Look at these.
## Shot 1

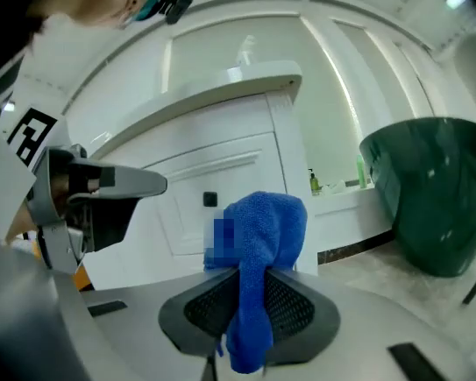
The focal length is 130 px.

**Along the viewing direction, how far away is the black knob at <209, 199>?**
11.2 inches

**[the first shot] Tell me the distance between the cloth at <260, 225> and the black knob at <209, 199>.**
8.1 inches

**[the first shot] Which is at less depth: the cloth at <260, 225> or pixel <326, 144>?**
The cloth at <260, 225>

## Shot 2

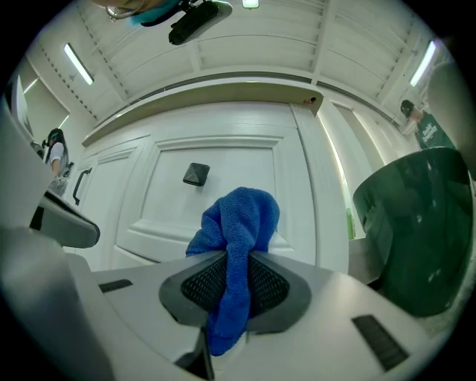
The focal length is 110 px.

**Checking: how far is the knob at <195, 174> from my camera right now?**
5.3 inches

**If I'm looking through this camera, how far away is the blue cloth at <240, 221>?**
4.1 inches

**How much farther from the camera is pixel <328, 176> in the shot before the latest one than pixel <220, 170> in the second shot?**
26.5 inches

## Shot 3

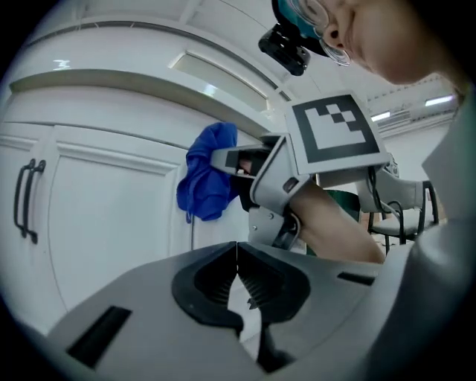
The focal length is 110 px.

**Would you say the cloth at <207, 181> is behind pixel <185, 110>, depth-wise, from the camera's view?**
Nope

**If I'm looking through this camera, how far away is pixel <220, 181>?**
6.1 inches

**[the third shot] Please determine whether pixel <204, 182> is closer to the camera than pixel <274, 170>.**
Nope

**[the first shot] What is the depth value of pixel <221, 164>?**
10.9 inches

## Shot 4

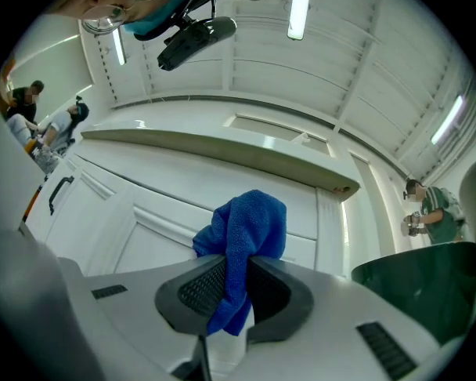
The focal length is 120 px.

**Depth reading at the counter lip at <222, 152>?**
7.6 inches

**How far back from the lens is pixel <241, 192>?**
6.8 inches

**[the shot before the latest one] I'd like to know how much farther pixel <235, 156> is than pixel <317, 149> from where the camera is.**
2.2 inches

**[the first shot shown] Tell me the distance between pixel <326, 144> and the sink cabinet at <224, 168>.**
35.8 inches

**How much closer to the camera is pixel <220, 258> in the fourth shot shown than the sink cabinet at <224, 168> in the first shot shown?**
7.3 inches

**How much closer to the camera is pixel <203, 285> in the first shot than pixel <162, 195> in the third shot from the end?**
3.3 inches

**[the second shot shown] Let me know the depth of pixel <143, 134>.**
7.9 inches

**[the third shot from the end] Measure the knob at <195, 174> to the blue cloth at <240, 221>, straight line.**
3.1 inches

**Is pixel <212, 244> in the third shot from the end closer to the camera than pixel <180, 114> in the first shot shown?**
Yep

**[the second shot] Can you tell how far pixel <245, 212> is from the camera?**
4.2 inches

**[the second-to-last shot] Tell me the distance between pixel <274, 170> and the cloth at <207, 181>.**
3.6 inches

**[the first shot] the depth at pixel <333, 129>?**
32.1 inches

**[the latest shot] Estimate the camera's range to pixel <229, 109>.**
68.2 inches

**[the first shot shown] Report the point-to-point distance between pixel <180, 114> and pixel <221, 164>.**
6.0 inches

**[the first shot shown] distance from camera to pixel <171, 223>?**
11.9 inches

